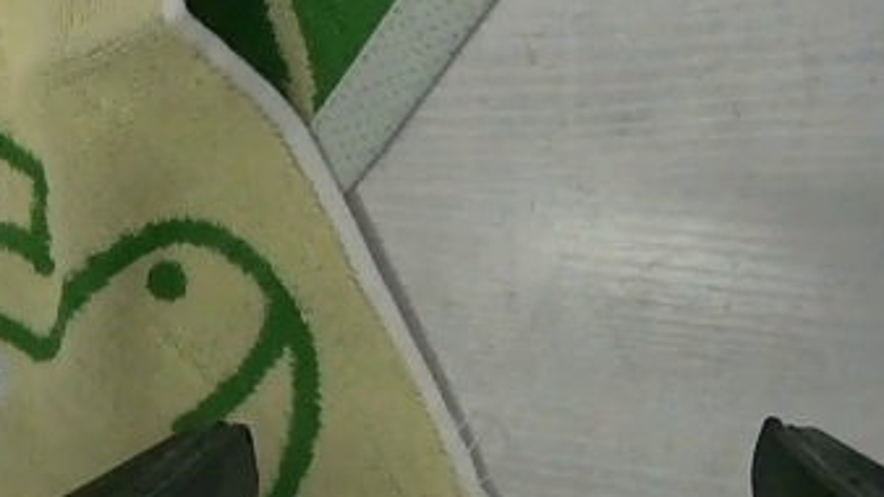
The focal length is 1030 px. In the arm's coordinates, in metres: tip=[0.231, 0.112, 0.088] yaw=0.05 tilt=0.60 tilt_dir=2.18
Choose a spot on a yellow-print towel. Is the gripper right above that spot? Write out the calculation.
Yellow-print towel: at (24, 234)
Spot straight below the gripper: (627, 252)
Error right in the image: about -0.171 m
Error up in the image: about -0.014 m
Image right, in the arm's axes = (cos(yaw), sin(yaw)) = (cos(0.05), sin(0.05)) = (0.999, 0.050)
Image up, in the arm's axes = (-sin(yaw), cos(yaw)) = (-0.050, 0.999)
Move = error right * image right + error up * image up = -0.171 * (0.999, 0.050) + (-0.014) * (-0.050, 0.999) = (-0.170, -0.023) m
Target = tip + move = (0.231, 0.112) + (-0.170, -0.023) = (0.061, 0.089) m
Length of the move = sqrt((-0.170)^2 + (-0.023)^2) = 0.172 m
Lined up (within 0.02 m)? 0.172 >= 0.02, so no
